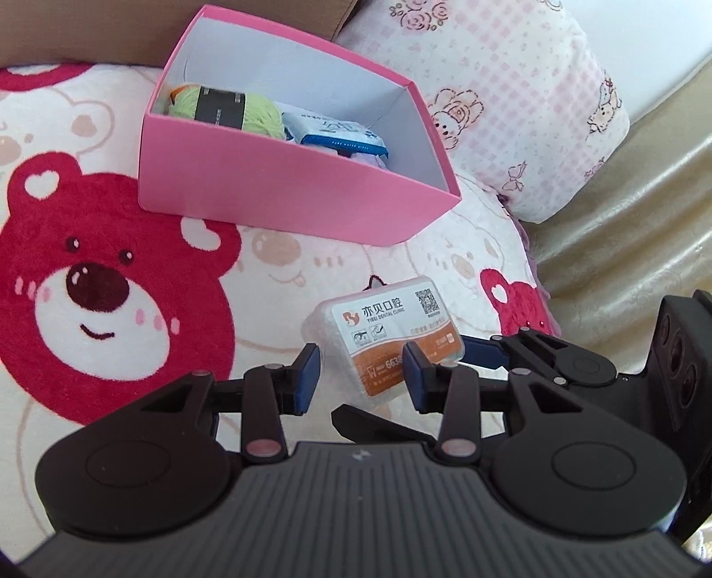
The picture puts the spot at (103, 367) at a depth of 0.17 m.
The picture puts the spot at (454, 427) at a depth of 0.07 m.
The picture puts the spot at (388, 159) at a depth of 0.42 m.
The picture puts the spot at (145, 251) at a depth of 0.23 m.
